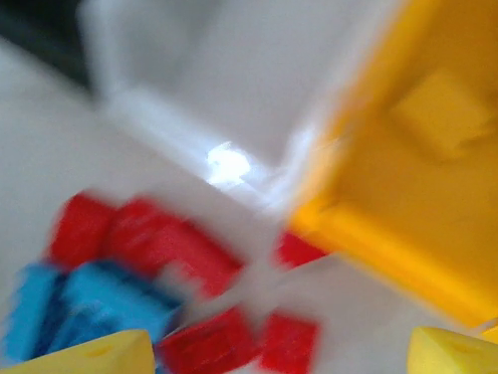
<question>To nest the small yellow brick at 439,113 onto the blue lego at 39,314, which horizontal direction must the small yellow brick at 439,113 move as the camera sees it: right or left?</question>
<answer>Left</answer>
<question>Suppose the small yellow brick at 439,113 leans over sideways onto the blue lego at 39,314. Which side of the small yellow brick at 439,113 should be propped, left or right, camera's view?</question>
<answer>Left</answer>
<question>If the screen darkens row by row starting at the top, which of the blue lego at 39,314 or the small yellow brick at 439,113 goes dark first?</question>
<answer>The small yellow brick</answer>
